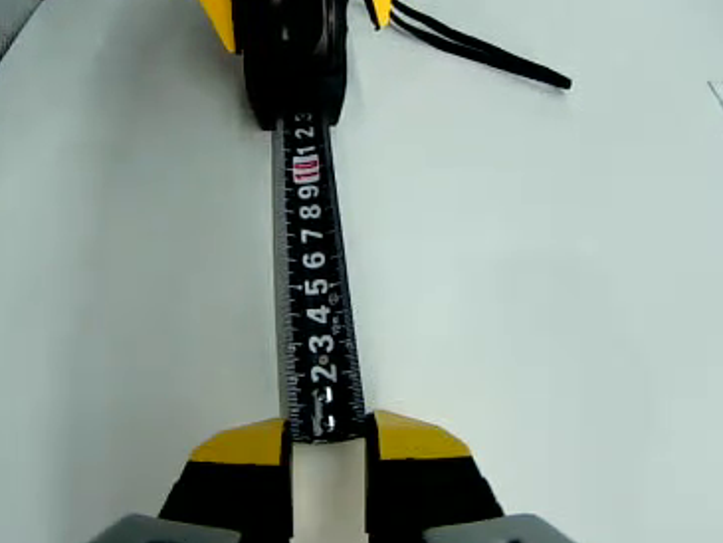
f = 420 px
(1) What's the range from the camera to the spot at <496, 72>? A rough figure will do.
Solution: 0.21 m
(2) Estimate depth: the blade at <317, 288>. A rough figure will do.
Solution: 0.14 m
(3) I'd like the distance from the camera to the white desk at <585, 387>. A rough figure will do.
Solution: 0.15 m
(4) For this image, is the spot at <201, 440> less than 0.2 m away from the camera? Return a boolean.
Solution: true
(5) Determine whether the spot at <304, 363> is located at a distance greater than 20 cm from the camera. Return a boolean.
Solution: false
